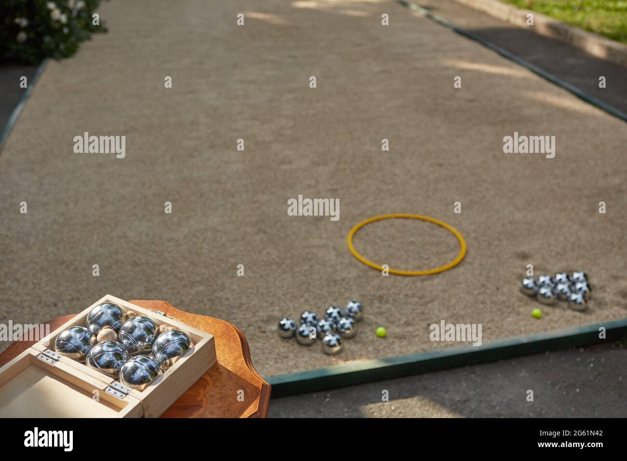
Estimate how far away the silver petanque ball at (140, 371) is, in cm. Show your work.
Endpoints: (118, 373), (161, 373)
Physical size ≈ 12.3 cm
Size in pixels = 161 - 118 = 43 px
Focal length ≈ 600 px
Distance = focal length × physical size / size in pixels = 600 × 12.3 / 43 = 171.6 cm
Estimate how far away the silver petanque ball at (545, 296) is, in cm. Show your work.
Endpoints: (536, 296), (555, 296)
Physical size ≈ 10.0 cm
Size in pixels = 555 - 536 = 19 px
Distance = focal length × physical size / size in pixels = 600 × 10.0 / 19 = 315.8 cm
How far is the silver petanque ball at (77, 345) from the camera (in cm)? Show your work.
Endpoints: (59, 333), (91, 349)
Physical size ≈ 10.9 cm
Size in pixels = √((91 - 59)² + (349 - 333)²) = 36 px
Distance = focal length × physical size / size in pixels = 600 × 10.9 / 36 = 181.7 cm
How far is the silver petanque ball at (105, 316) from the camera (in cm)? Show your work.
Endpoints: (86, 318), (124, 317)
Physical size ≈ 12.3 cm
Size in pixels = √((124 - 86)² + (318 - 317)²) = 38 px
Distance = focal length × physical size / size in pixels = 600 × 12.3 / 38 = 194.2 cm
